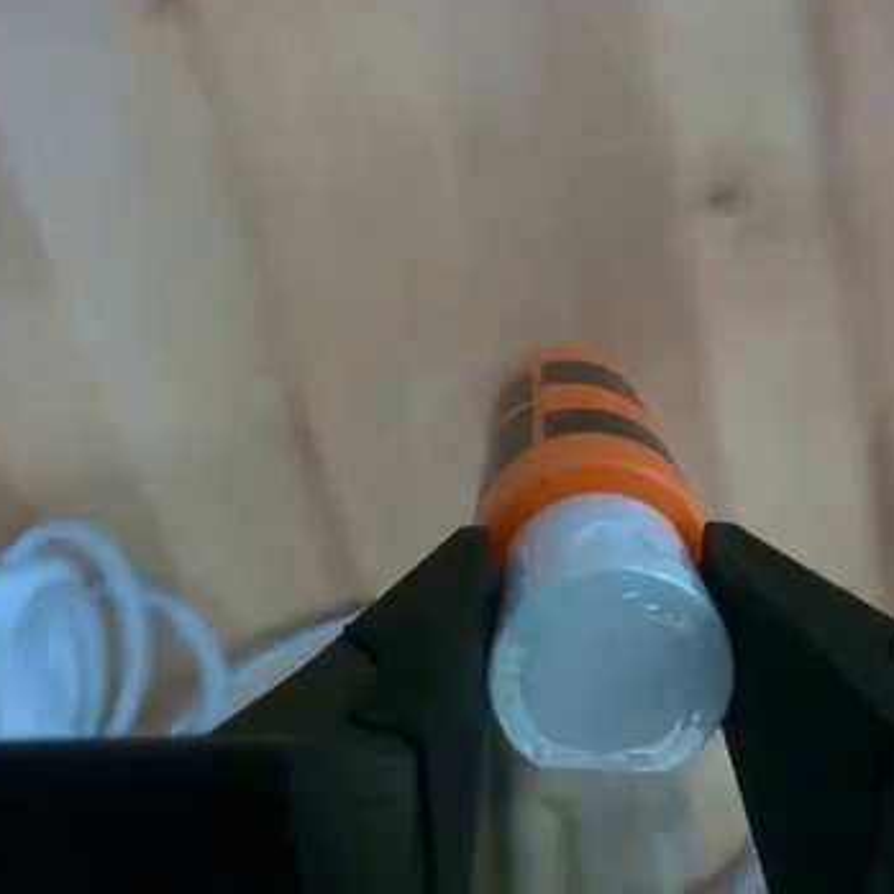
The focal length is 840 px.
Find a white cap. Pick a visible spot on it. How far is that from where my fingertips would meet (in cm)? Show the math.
Where the fingertips would meet: at (617, 569), depth ≈ 10.9 cm
White cap: at (610, 662), depth ≈ 8.8 cm
Ahead = object depth - fingertip depth = 8.8 - 10.9 = -2.1 cm
Right of the fingertips ≈ -0.3 cm
Down from the fingertips ≈ 0.6 cm
Distance = sqrt(ahead^2 + right^2 + down^2) = sqrt((-2.1)^2 + (-0.3)^2 + 0.6^2) = 2.2 cm
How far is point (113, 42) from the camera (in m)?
0.163
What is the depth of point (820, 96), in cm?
17.6
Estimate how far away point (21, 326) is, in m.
0.178
